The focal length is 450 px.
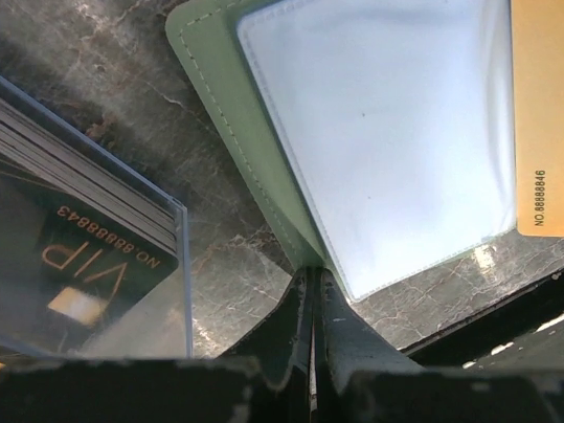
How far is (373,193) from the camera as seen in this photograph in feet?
0.409

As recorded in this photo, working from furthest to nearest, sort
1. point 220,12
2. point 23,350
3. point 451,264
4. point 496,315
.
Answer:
point 496,315
point 451,264
point 23,350
point 220,12

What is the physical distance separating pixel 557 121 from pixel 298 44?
0.233ft

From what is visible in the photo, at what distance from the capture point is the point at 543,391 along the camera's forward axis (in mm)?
31

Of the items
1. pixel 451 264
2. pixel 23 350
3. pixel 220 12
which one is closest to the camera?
pixel 220 12

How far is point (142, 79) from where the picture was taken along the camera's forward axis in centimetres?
10.7

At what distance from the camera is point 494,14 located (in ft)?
0.330

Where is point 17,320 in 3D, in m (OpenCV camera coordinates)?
(-0.064, 0.027, 0.114)

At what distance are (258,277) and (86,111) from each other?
2.81 inches

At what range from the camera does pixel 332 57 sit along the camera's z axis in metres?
0.101

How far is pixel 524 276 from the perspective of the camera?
173 millimetres

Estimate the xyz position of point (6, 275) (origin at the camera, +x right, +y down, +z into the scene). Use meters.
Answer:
(-0.061, 0.014, 0.106)

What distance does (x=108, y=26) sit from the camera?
0.100 meters

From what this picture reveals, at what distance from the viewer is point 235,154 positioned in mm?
117

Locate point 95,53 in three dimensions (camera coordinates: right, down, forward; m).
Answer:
(-0.040, -0.034, 0.103)

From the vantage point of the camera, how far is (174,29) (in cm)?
9.9

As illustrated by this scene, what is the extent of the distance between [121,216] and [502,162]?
104 millimetres

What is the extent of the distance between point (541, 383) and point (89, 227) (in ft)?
0.307

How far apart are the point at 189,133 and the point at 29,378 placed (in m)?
0.088

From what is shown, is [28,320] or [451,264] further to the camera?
[451,264]

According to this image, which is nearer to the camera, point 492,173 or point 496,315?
point 492,173

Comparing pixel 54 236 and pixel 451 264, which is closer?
pixel 54 236

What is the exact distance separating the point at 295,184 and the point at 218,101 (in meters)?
0.029
